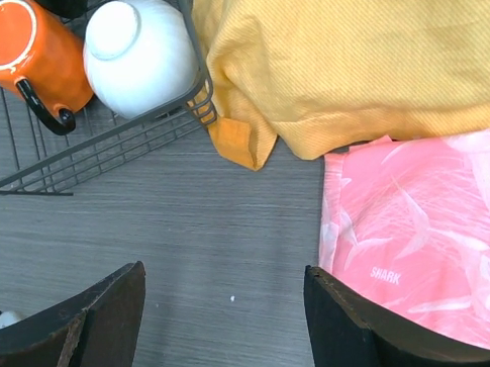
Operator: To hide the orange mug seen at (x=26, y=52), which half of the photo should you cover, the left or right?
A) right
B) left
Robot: B
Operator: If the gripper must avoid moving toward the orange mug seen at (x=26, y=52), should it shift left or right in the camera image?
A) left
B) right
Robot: B
